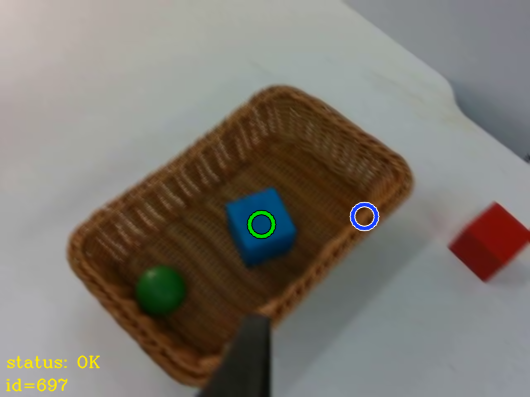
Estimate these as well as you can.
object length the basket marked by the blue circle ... 29.7 centimetres
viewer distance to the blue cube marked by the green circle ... 48.1 centimetres
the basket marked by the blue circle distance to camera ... 47.6 centimetres
